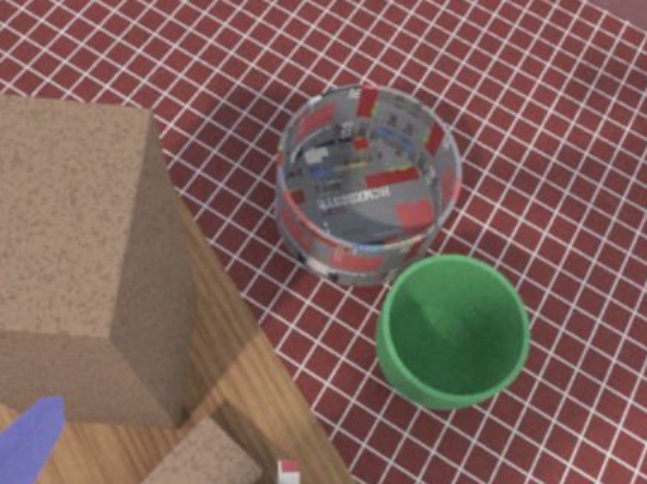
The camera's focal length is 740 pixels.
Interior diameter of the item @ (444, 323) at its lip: 8.0 centimetres
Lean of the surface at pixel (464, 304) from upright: 13 degrees
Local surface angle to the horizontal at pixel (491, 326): 81 degrees
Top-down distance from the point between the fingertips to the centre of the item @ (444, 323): 13.2 centimetres
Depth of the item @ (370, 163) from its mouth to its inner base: 7.0 centimetres
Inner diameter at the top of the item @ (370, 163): 11.4 centimetres
